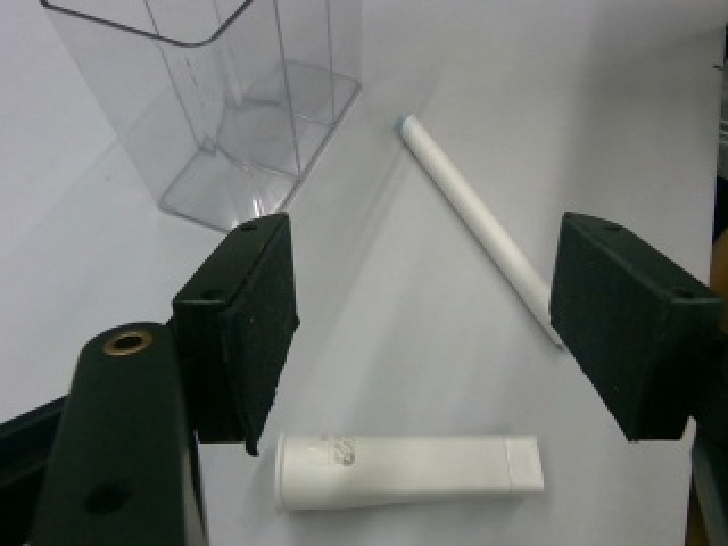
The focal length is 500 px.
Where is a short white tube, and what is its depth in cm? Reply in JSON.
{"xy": [340, 472], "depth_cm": 16.0}
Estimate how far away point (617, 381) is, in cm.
8.8
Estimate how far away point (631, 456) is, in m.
0.188
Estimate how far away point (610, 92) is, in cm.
30.0
